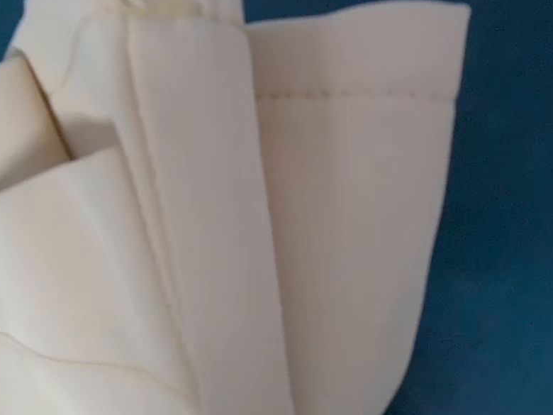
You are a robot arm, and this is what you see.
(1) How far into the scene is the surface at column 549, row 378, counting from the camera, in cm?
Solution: ~13.9 centimeters.
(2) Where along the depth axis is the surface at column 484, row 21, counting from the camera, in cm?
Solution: ~13.8 centimeters.
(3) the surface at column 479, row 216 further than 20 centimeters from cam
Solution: No.
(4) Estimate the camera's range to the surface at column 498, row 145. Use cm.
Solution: ~13.9 centimeters.
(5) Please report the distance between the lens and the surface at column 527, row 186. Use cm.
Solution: ~13.8 centimeters.
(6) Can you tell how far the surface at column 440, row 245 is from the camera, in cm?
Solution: ~14.2 centimeters.
